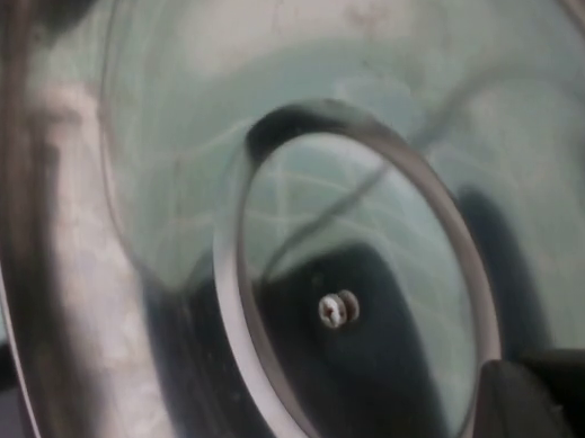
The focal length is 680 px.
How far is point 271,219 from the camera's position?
7.84 inches

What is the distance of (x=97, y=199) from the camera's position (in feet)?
0.701

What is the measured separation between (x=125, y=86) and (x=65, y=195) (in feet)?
0.132

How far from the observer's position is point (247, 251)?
208 mm

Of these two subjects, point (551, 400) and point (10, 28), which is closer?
point (551, 400)

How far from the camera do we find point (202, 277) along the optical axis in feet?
0.711

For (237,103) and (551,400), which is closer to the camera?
(551,400)

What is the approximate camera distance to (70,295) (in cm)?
21.7

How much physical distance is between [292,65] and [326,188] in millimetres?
33

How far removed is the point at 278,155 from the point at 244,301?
5.0 centimetres

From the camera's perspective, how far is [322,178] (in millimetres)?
184

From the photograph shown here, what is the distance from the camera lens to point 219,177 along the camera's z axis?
20.4cm

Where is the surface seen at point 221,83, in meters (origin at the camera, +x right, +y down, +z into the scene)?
(-0.019, -0.037, 0.189)

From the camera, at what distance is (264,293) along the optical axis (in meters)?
0.208

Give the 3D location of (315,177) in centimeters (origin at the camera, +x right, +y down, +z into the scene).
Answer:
(0.6, -1.1, 18.6)

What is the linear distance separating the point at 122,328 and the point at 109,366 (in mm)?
12

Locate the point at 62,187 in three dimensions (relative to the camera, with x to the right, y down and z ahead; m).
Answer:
(-0.071, -0.010, 0.212)

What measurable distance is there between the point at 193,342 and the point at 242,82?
0.276 feet

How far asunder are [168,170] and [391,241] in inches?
2.91

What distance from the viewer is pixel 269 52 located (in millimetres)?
177
